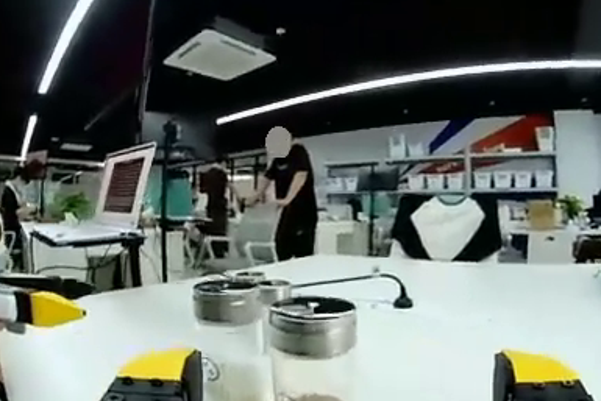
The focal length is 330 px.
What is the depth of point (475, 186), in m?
4.845
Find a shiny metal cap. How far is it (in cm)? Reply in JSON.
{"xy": [308, 325], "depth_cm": 17.4}
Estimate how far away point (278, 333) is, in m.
0.179
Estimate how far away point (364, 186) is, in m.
4.307
